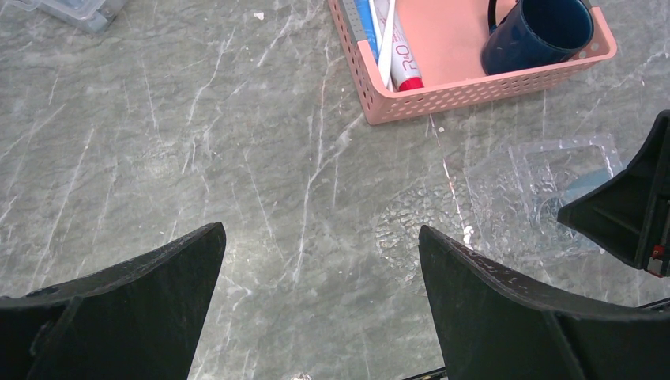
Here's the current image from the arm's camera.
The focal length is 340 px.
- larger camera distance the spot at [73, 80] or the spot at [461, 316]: the spot at [73, 80]
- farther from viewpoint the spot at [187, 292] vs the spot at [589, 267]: the spot at [589, 267]
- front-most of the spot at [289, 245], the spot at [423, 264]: the spot at [423, 264]
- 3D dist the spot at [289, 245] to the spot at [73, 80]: 0.289 meters
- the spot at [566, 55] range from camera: 0.360 meters
